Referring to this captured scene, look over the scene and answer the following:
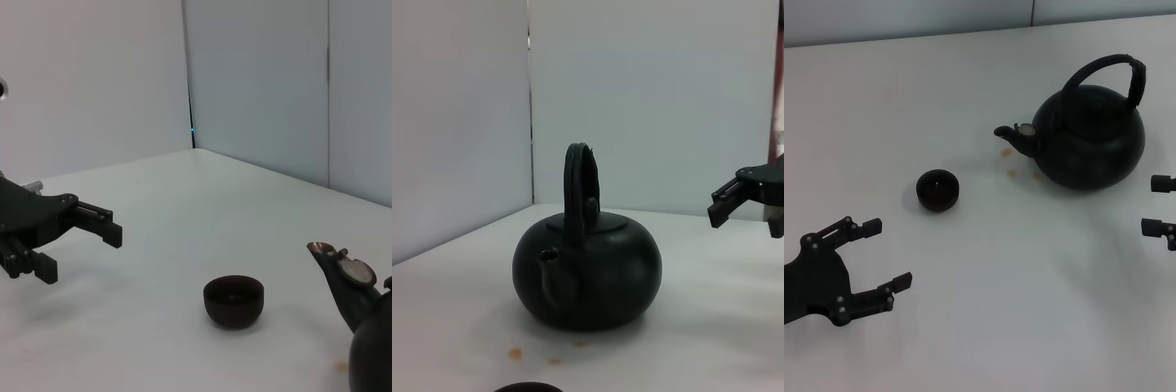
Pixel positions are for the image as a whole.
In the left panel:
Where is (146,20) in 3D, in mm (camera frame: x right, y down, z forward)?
(-93, -331, 938)

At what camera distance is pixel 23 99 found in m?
0.868

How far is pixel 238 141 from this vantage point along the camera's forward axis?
36.46 inches

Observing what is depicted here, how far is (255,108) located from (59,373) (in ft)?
1.941

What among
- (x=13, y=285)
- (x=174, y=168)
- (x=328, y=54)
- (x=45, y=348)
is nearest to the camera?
(x=45, y=348)

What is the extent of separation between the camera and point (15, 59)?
0.844m

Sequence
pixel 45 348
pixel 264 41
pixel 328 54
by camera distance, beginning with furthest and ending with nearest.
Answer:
1. pixel 264 41
2. pixel 328 54
3. pixel 45 348

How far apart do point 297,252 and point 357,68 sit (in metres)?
0.269

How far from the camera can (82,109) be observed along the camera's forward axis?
0.925 metres

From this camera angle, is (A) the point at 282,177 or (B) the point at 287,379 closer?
(B) the point at 287,379

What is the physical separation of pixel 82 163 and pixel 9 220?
1.724 ft

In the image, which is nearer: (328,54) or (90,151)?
(328,54)

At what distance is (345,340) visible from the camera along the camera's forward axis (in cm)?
39.7

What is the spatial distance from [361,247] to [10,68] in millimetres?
637

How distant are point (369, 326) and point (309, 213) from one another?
38.0 centimetres

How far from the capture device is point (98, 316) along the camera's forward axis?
458 mm

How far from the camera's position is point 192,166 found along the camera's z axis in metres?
0.935

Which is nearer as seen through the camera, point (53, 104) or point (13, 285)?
point (13, 285)

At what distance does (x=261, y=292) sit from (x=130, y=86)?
647mm

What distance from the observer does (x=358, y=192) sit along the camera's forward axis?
2.318 feet

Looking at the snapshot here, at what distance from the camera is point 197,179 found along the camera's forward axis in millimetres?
855

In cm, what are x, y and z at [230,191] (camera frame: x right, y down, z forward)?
(5.4, -0.7, 77.8)

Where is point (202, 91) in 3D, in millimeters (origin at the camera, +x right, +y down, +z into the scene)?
(12, -210, 988)
